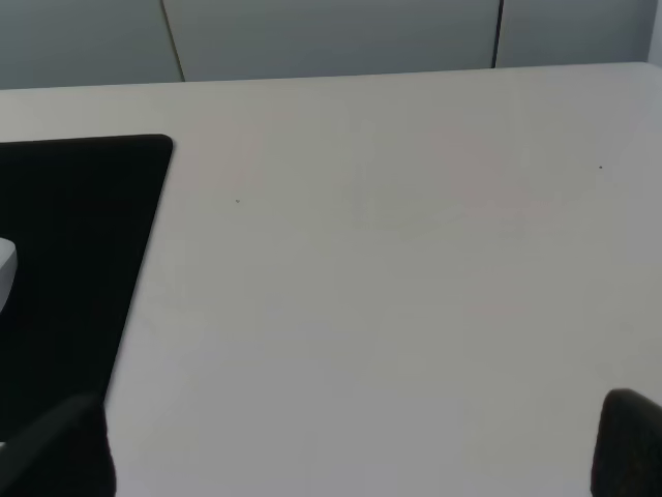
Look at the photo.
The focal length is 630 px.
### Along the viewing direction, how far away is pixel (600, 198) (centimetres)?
I'd estimate 51 centimetres.

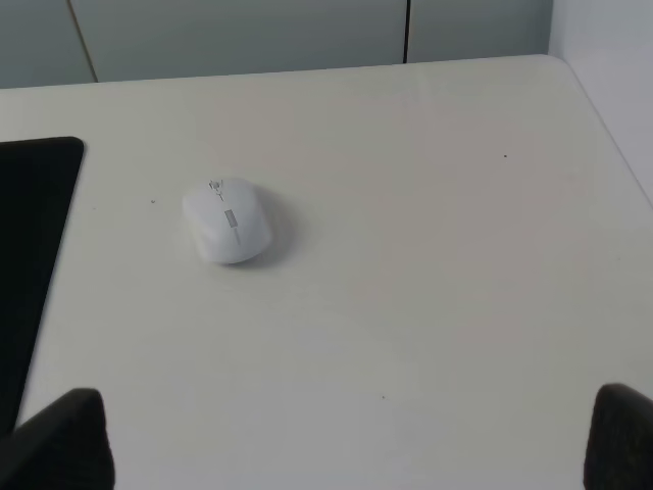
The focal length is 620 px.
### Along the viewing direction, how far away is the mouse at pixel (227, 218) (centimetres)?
I'd estimate 47 centimetres.

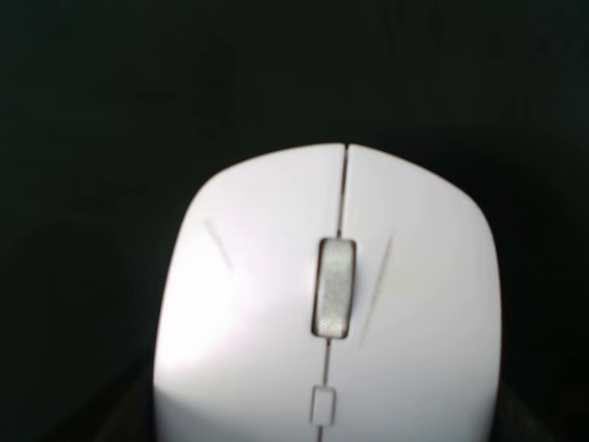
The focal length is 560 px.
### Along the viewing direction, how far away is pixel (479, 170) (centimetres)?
I'd estimate 13 centimetres.

